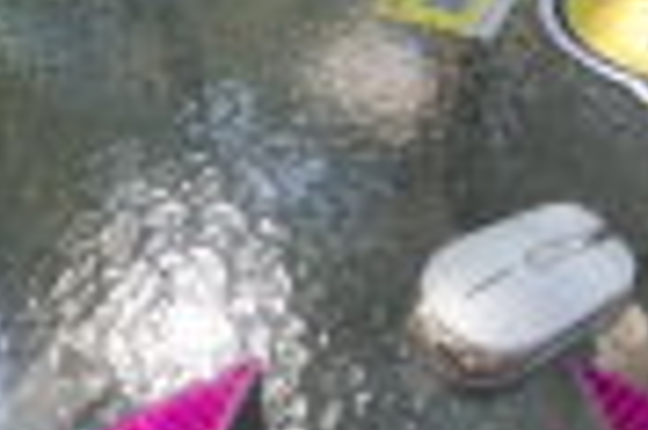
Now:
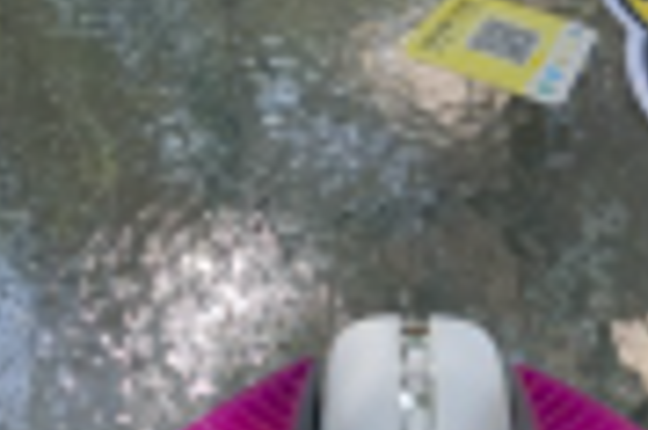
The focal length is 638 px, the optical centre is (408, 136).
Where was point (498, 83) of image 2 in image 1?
[442, 28]
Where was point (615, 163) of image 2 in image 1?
[533, 72]
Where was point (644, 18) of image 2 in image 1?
out of view
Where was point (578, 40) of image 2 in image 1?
out of view
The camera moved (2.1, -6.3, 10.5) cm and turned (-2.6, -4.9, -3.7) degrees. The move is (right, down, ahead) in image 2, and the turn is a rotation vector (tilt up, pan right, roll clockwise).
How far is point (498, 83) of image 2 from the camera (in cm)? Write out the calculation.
In image 1: (442, 28)
Lens distortion: small
Corrected for the turn = (442, 28) rotated by (2.6, 4.9, 3.7) degrees = (506, 1)
Shift in y = 1 - 83 = -82 px
Pixels from centre = 1 - 136 = -135 px
Depth = (focal length · move down - pixels from centre · move ahead) / shift = (638 · (-6.3) - (-135) · 10.5) / (-82) = (-4019.4 - (-1417.5)) / (-82) = -2601.9 / (-82) = 31.7 cm
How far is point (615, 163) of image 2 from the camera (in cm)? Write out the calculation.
In image 1: (533, 72)
Lens distortion: too large to triangulate
Depth by eye ≈ 27.6 cm
